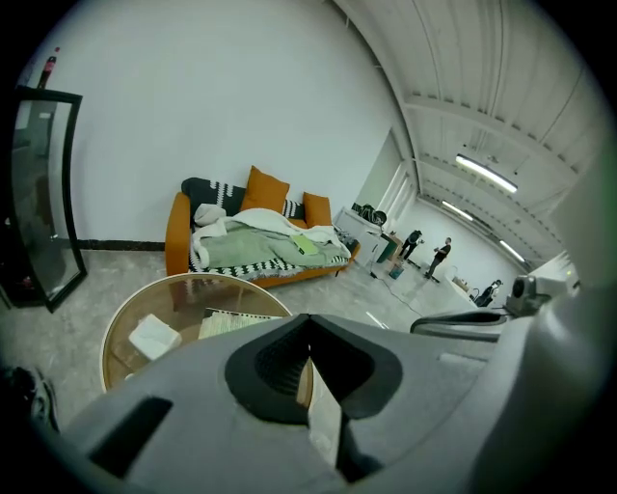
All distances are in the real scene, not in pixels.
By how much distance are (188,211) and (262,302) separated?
687 mm

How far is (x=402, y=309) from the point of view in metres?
1.852

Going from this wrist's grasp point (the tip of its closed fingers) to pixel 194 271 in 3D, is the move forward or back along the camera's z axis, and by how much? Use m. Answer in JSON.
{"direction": "forward", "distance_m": 0.462}

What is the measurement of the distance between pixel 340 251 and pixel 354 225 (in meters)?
0.777

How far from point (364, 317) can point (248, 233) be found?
1393 mm

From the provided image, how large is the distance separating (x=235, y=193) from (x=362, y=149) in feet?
5.794

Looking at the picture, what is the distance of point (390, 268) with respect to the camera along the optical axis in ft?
10.841

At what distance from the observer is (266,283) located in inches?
37.78

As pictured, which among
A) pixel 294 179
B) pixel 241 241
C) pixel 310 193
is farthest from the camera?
pixel 310 193

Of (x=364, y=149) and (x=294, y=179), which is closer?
(x=294, y=179)

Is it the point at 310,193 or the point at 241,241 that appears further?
the point at 310,193

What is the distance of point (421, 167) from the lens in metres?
3.232

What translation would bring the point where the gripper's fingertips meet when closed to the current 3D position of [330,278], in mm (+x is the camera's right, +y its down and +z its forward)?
(264, 379, 1677)

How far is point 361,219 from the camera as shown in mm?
2025

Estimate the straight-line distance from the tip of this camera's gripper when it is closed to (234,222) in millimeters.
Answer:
964

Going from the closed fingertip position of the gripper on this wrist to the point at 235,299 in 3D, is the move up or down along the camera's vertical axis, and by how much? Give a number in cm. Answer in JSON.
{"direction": "down", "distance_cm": 15.7}

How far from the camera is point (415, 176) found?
3696 millimetres

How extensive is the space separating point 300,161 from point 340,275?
1.500 meters

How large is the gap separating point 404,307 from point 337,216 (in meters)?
1.790

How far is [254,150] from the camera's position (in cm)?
101.3

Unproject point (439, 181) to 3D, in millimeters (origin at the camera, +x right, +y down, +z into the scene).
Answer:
(4051, -1933, 3405)

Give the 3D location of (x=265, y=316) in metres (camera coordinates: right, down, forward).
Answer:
(-0.139, 0.237, 0.433)

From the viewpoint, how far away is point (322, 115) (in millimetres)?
1146

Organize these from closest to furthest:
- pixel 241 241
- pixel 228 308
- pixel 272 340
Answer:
1. pixel 272 340
2. pixel 228 308
3. pixel 241 241

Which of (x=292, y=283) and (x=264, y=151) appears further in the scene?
(x=292, y=283)

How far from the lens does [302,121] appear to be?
108.0 centimetres

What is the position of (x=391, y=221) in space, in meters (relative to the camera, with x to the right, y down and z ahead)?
(2.866, -0.780, 4.575)
